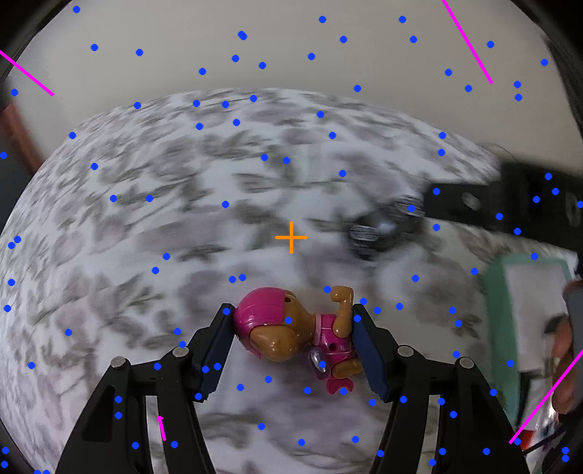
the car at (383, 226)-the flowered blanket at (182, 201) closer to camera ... The car
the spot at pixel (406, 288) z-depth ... 14.4 centimetres
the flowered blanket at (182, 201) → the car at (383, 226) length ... 16.3 centimetres
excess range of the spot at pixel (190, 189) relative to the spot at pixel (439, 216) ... 9.4 centimetres
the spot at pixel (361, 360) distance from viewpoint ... 8.3 centimetres
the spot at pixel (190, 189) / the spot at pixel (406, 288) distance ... 19.5 centimetres
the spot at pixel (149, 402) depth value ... 9.8 centimetres
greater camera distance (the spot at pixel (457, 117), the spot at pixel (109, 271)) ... The spot at pixel (457, 117)
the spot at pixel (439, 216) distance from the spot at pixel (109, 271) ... 22.7 centimetres
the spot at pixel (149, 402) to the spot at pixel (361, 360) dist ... 13.4 centimetres
